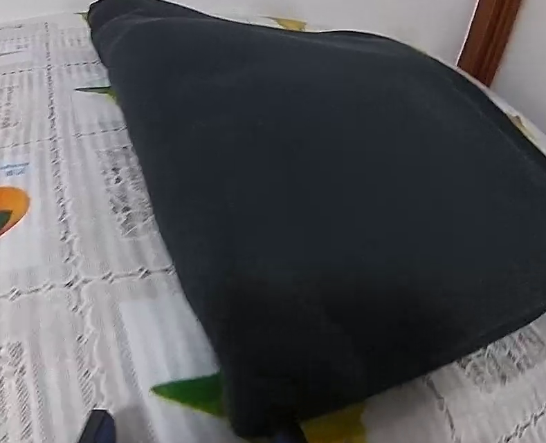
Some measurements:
Operator: Between the spot at (67, 244) and the spot at (392, 3), what's closest to the camera?
A) the spot at (392, 3) B) the spot at (67, 244)
Robot: B
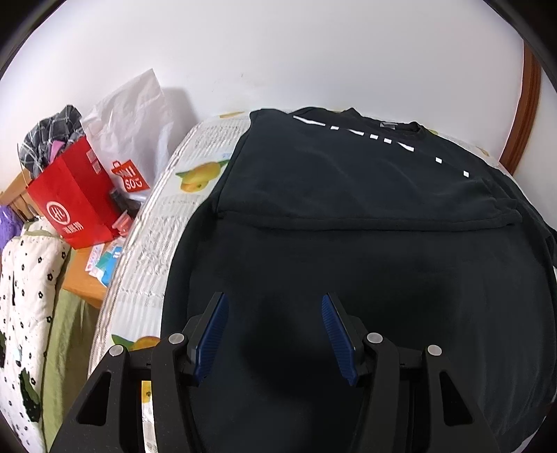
Operator: Between the spot at (131, 124) and the spot at (273, 381), what's closest to the camera?
A) the spot at (273, 381) B) the spot at (131, 124)
Robot: A
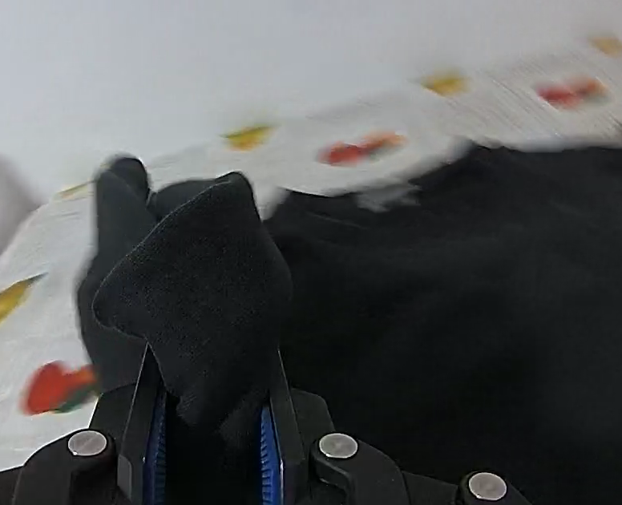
Operator: Between the spot at (62, 470) and the spot at (144, 396), what's closest to the camera?
A) the spot at (144, 396) B) the spot at (62, 470)
Robot: B
